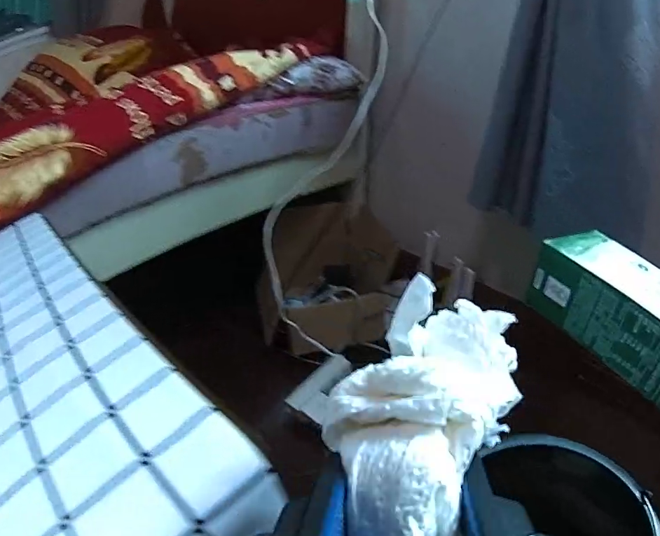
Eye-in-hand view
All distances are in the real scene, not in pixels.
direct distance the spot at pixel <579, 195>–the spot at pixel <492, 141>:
16.5 centimetres.
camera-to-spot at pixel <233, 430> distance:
16.6 centimetres.
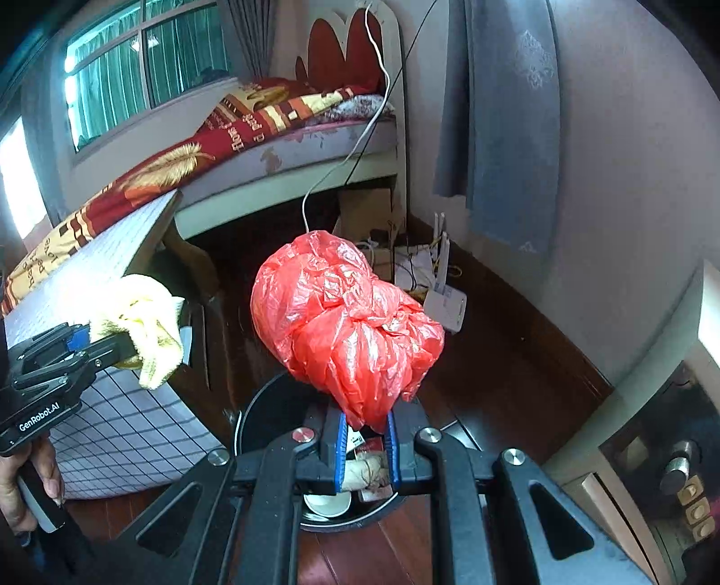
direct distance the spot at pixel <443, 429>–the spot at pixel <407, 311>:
50.4 centimetres.
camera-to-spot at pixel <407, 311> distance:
10.6 centimetres.
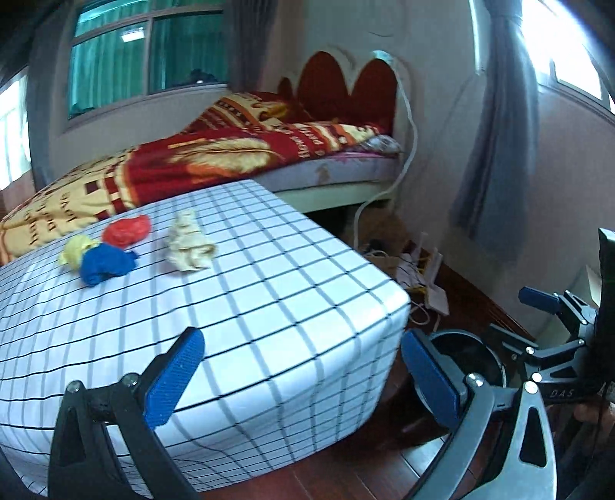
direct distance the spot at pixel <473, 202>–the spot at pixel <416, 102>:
54.7 centimetres.
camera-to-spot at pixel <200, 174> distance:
56.1 centimetres.
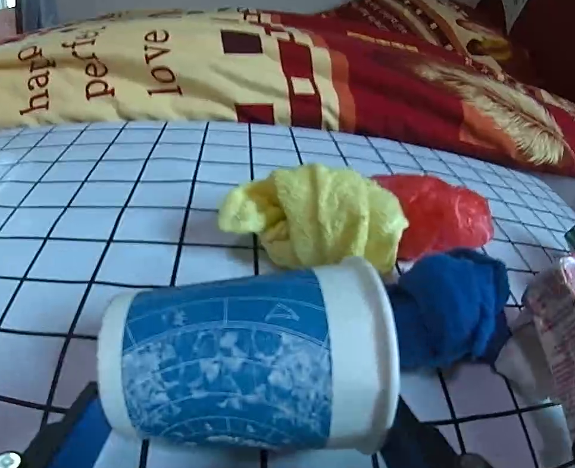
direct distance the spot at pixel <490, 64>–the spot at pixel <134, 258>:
136.4 centimetres.
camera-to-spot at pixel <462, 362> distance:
17.1 centimetres.
